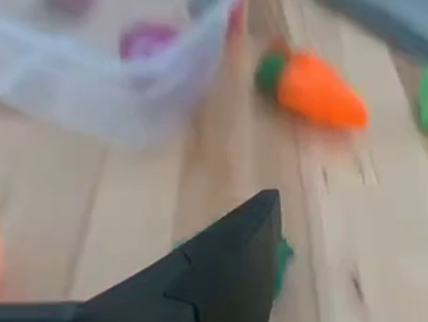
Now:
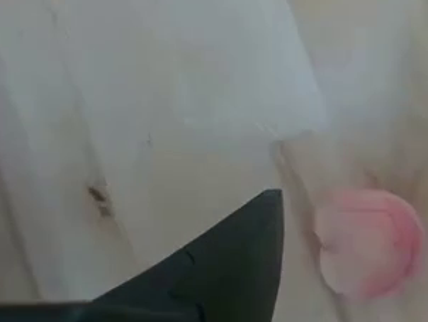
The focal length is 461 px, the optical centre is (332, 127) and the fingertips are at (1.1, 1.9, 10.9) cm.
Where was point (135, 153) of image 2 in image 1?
[378, 278]
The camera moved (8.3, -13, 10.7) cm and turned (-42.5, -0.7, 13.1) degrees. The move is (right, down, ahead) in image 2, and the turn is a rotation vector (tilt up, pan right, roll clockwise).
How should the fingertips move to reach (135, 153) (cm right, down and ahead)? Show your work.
In image 1: (378, 278)
Lens distortion: small
Without the rotation = (378, 278) rotated by (42.5, 0.7, -13.1) degrees = (379, -95)
Disparity in y = -95 - 153 = -248 px
Pixels from centre = -95 - 127 = -222 px
Depth = (focal length × move down - pixels from centre × move ahead) / disparity = (461 × (-13) - (-222) × 10.7) / (-248) = (-5993 - (-2375.4)) / (-248) = -3617.6 / (-248) = 14.6 cm
Right of the camera = (x - centre x) × depth / focal length = (135 - 332) × 14.6 / 461 = -6.2 cm
Down from the camera = (y - centre y) × depth / focal length = (153 - 127) × 14.6 / 461 = 0.8 cm
Offset = (right, down, depth) - fingertips = (-6.2, 0.8, 14.6) - (1.1, 1.9, 10.9) = (-7.3, -1.1, 3.7) cm
Between the fingers? no
